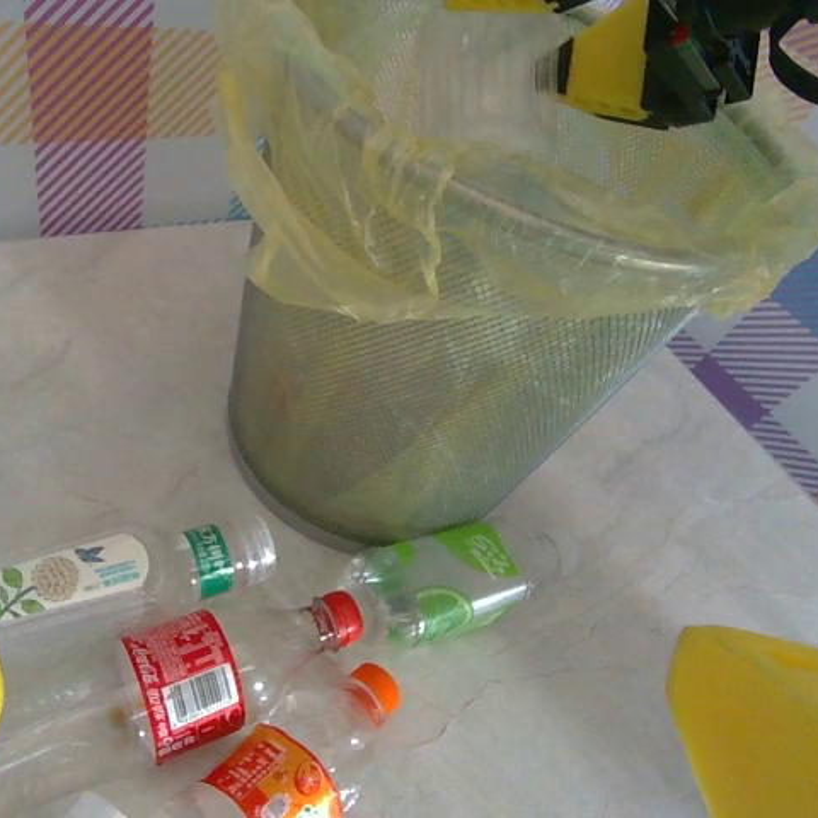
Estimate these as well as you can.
If a wiper moved rightward across the whole photo, which would it pass later, the white-labelled bottle near (74, 580) or the green-labelled bottle near (457, 588)? Answer: The green-labelled bottle
If the green-labelled bottle near (457, 588) were exchanged with the orange-capped bottle near (305, 767), would the green-labelled bottle near (457, 588) have to travel rightward in the camera's view? Answer: No
Pulling a string tight with the white-labelled bottle near (74, 580) as the anchor and the orange-capped bottle near (305, 767) as the far end, which way does it stretch in the image, left or right? Answer: Right
